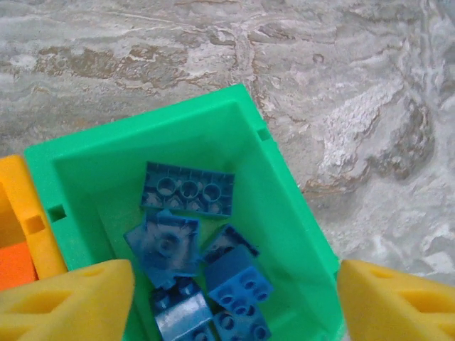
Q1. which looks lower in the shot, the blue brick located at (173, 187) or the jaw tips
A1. The jaw tips

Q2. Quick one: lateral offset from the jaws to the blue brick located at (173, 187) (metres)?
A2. Left: 0.04m

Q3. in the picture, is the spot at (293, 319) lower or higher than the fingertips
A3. Lower

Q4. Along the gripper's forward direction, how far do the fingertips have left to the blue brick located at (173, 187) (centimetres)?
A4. Approximately 10cm

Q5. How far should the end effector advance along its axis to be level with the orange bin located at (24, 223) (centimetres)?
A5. Approximately 3cm

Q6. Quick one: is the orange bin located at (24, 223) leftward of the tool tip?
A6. Yep

